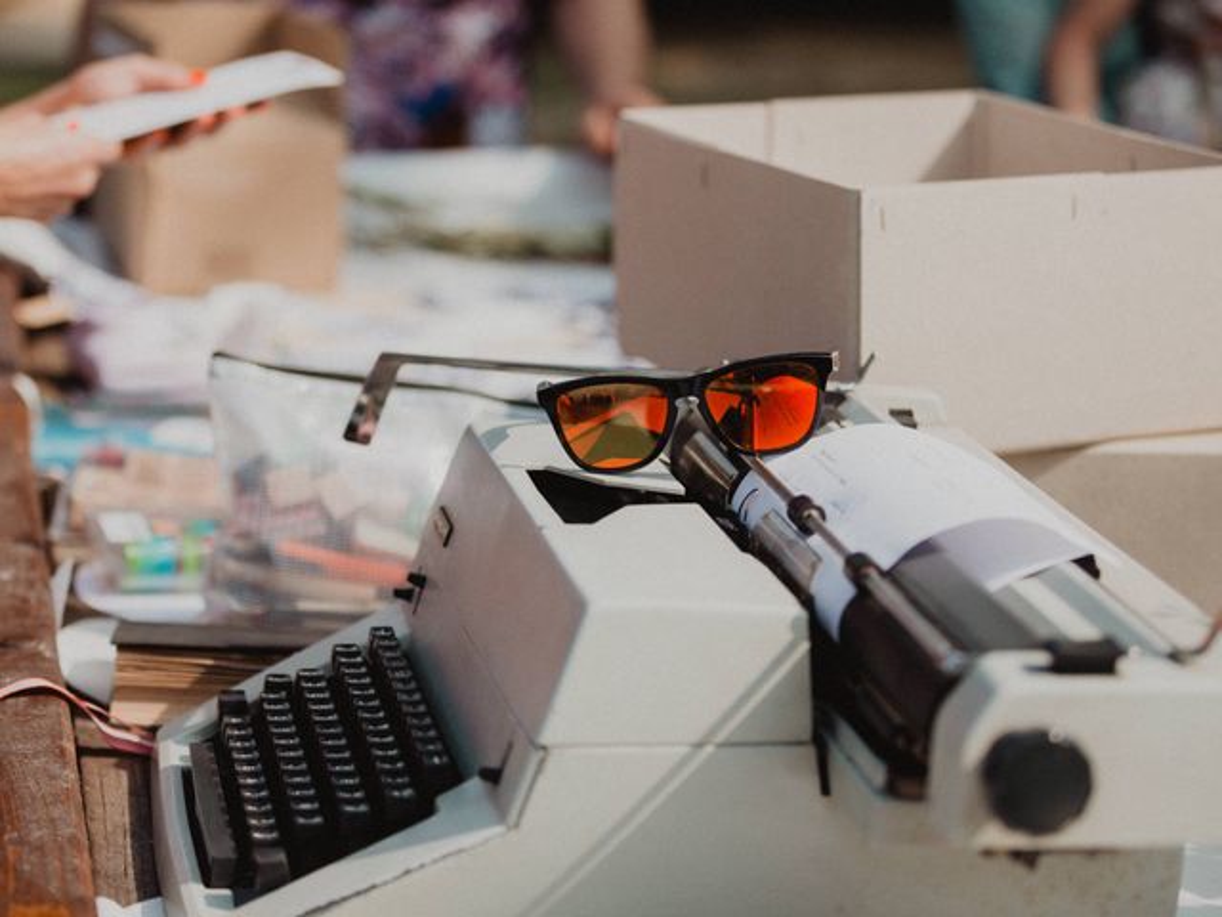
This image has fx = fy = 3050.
Input: quick check: the plastic bag or the typewriter keyboard closer to cam?
Output: Closer: the typewriter keyboard
Input: To pick up the plastic bag, how wide is it across (cm)?
Output: I'd say 18 cm.
Input: I'm wondering how far the sunglasses at (638, 402) is from the white card at (205, 98). (Unit: cm)
Output: About 68 cm apart.
